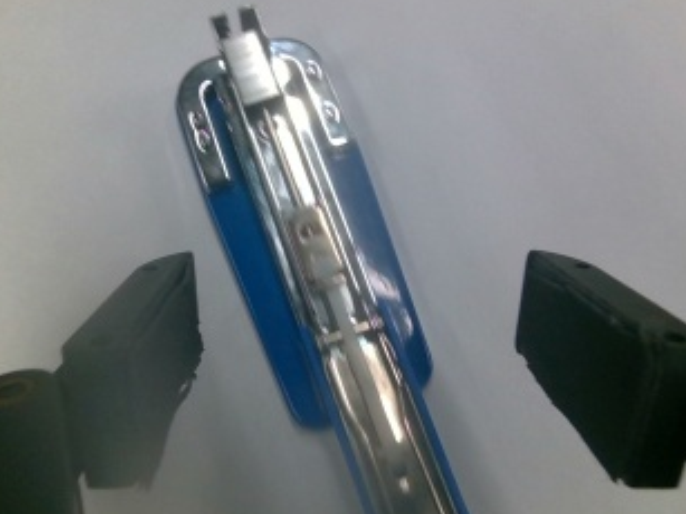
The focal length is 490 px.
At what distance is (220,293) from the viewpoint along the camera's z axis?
165 millimetres

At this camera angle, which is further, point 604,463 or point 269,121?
point 269,121

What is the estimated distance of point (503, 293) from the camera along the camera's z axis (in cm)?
16.9

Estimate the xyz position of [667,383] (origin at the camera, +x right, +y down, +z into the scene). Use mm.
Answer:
(44, 17, 68)

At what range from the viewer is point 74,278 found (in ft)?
0.536

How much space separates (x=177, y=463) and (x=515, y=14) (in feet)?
0.678

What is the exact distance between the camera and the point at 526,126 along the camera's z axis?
0.604ft

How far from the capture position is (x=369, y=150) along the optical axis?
0.179 meters

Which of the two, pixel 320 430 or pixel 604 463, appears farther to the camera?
pixel 320 430

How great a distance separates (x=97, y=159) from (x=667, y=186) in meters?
0.207

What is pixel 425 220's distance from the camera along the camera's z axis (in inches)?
6.85

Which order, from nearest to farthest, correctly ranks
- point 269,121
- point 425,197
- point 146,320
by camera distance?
1. point 146,320
2. point 269,121
3. point 425,197

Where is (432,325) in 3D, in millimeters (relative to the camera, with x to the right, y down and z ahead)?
(30, 23, 166)

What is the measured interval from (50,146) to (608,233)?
0.673ft

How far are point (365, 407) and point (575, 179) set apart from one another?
115mm

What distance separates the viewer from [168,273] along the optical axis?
0.282 ft

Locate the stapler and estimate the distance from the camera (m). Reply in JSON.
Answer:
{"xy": [311, 242], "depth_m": 0.140}

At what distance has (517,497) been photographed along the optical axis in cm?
15.5
